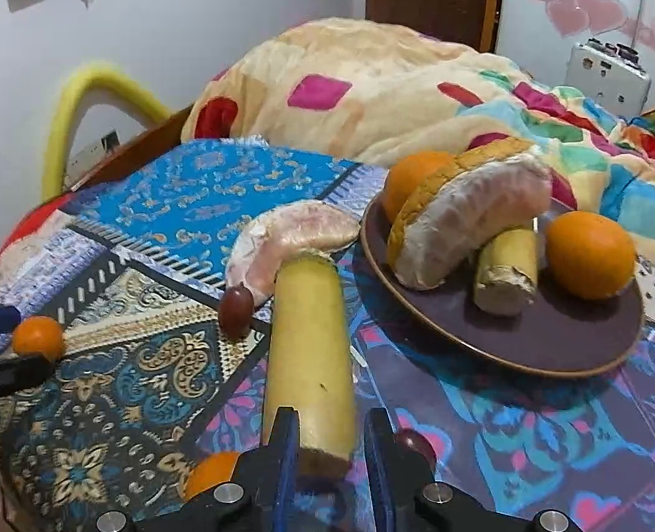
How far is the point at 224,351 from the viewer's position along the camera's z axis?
189mm

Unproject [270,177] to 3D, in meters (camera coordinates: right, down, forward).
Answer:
(-0.049, -0.078, 0.324)

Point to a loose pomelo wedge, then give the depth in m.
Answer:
[289, 233], 0.238 m

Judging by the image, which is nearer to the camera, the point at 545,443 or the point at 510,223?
the point at 545,443

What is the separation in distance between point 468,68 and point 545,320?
0.755 m

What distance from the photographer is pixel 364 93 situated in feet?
1.807

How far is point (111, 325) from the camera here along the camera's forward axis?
20.2 cm

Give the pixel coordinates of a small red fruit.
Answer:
(416, 444)

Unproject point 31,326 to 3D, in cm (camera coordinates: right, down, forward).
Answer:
(-16.9, 2.6, 16.9)

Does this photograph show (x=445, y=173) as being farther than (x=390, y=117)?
No

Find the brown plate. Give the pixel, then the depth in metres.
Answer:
(524,345), 0.179 metres

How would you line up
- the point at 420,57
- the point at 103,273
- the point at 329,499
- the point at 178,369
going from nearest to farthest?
the point at 329,499
the point at 178,369
the point at 103,273
the point at 420,57

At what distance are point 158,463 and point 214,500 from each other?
98 mm

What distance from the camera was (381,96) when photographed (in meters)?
0.541

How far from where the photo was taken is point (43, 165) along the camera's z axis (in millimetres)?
935

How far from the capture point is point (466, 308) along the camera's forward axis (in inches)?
7.90

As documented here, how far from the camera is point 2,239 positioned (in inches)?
33.97

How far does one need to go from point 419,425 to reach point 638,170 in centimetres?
58.5

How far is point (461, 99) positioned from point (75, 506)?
67.0 cm

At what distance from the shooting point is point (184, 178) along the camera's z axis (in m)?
0.335
